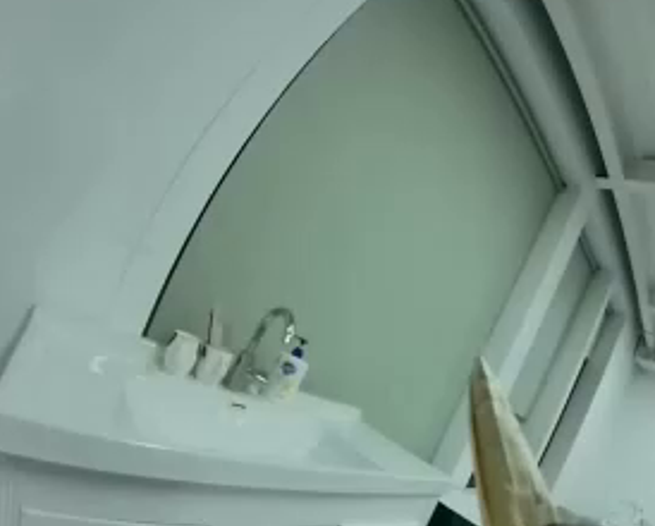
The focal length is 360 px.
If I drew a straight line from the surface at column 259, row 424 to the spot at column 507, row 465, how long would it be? 3.0 ft
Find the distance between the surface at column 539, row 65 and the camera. 5.1 ft
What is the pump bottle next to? The pump bottle is next to the faucet on the sink.
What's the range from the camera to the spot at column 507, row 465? 0.5 ft
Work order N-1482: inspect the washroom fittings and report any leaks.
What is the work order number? The work order number is N-1482.
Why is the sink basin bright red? The sink basin isn't red; it is white.
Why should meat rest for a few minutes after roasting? Resting lets the juices settle back through the meat, so less runs out when it is cut.
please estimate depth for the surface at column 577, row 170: 6.3 ft
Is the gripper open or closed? Can't tell from this view
